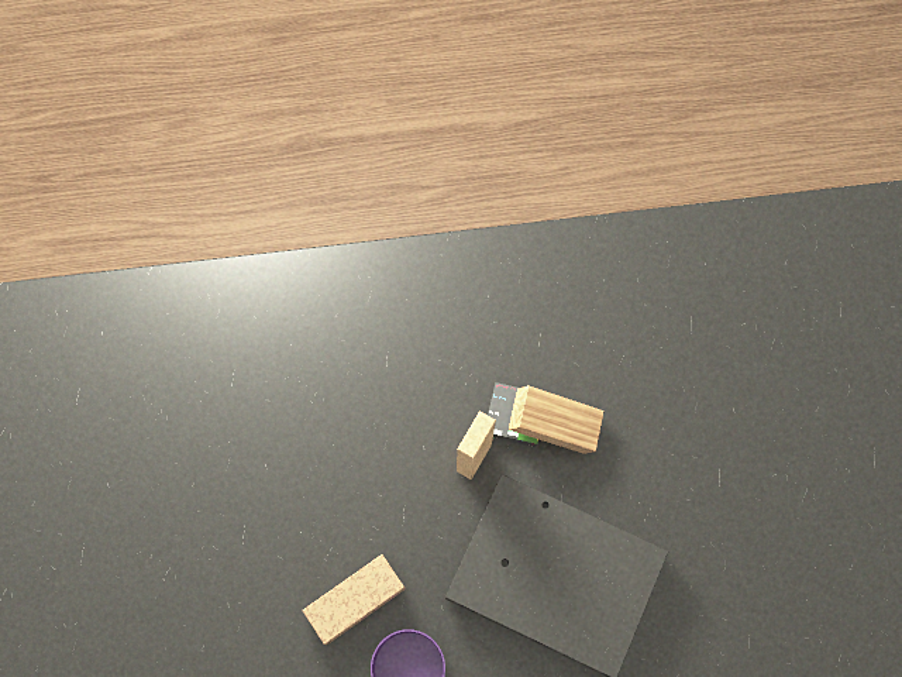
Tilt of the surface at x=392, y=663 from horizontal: 0°
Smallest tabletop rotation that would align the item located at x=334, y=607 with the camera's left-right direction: 35°
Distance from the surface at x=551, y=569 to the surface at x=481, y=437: 6.0 inches
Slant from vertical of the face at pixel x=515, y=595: 90°
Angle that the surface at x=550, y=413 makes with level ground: 22°
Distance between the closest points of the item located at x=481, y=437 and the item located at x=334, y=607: 4.2 inches
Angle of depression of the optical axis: 74°
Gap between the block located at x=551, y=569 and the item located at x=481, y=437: 0.9 inches
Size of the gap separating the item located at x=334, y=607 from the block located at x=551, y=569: 1.5 inches
